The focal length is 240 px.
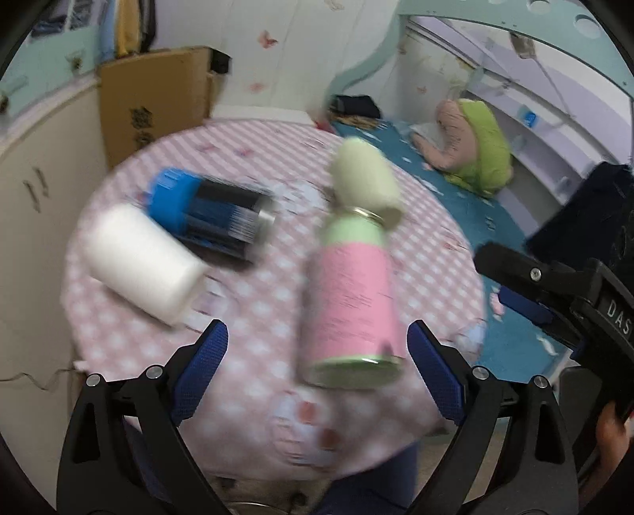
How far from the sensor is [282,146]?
1.281 feet

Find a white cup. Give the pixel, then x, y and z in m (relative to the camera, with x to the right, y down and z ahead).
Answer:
(143, 262), at (-0.114, 0.005, 0.129)

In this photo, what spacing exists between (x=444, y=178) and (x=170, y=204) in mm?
1512

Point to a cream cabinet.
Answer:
[44,206]

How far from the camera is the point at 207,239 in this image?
18.2cm

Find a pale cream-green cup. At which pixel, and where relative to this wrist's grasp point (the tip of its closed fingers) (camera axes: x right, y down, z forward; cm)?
(365, 178), offset (5.2, -11.8, 12.3)

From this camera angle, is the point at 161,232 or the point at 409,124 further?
the point at 409,124

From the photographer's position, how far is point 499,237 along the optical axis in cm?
103.1

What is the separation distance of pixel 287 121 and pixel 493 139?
1.30 meters

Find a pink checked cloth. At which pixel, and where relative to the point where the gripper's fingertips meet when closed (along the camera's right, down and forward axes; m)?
(258,349), offset (-0.045, 0.037, 0.041)

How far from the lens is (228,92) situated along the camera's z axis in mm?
1275

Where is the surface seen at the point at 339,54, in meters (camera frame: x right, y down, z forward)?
(0.144, -1.346, 1.218)

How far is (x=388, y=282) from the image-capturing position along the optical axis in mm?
164

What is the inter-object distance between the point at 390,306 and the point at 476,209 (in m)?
1.36

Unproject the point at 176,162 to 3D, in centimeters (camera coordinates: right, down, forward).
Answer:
(-20.8, -13.6, 29.6)

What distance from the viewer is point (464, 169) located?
1218 millimetres

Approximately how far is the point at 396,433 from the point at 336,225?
17.9 cm

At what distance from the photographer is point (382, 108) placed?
1.60m

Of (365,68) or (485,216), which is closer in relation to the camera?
(485,216)

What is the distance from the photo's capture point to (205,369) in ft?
0.28

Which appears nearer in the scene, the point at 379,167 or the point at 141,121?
the point at 379,167
